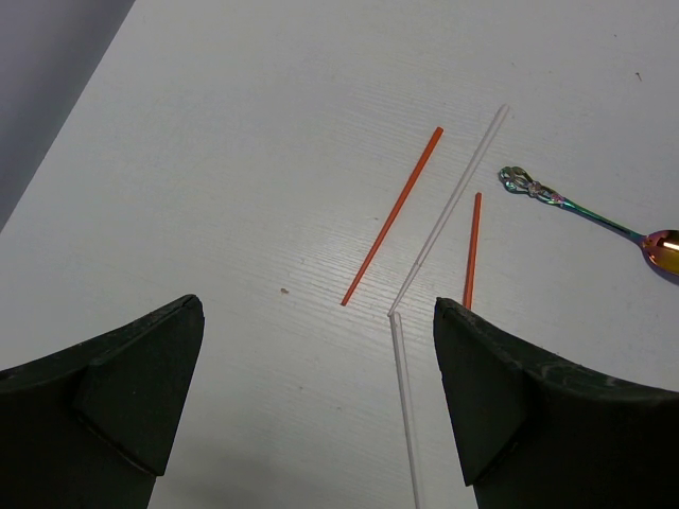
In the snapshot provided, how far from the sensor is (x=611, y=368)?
0.34 meters

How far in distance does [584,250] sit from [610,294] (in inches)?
1.67

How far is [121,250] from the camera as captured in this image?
0.36 metres

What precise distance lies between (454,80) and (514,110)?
0.06 metres

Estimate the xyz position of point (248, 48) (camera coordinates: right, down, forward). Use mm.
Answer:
(-82, -209, 410)

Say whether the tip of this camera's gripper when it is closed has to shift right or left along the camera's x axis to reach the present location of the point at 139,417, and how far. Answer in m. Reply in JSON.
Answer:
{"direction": "left", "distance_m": 0.042}

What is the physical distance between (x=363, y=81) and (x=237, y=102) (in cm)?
12.3

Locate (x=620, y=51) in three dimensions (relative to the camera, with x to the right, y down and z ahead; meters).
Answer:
(0.292, -0.209, 0.416)

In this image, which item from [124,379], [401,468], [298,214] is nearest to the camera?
[124,379]

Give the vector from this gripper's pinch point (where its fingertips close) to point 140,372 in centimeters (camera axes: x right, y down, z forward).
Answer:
(-4.2, 1.1, -4.7)

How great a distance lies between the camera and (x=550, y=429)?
2.68 inches

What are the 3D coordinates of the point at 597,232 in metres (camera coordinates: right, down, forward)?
(0.237, -0.023, 0.367)

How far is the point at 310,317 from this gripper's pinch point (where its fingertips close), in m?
0.20

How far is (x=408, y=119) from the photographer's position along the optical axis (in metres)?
0.39

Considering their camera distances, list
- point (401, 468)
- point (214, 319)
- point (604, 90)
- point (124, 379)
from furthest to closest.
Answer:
point (604, 90) > point (214, 319) > point (401, 468) > point (124, 379)

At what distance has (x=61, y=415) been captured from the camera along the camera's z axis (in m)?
0.07

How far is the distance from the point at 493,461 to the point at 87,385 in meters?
0.09

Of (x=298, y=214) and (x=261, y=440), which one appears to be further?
(x=298, y=214)

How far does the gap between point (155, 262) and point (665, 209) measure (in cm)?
45.7

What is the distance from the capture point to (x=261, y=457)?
1.042 feet

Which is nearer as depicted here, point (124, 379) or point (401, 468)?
point (124, 379)

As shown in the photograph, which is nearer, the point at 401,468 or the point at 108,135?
the point at 401,468

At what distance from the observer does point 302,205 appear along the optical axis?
14.54 inches

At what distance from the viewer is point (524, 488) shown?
0.259 ft

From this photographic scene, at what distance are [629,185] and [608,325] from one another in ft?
0.44

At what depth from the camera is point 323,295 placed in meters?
0.35

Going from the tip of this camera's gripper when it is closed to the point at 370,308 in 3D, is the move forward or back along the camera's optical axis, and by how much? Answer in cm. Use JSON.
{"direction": "forward", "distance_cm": 19.8}
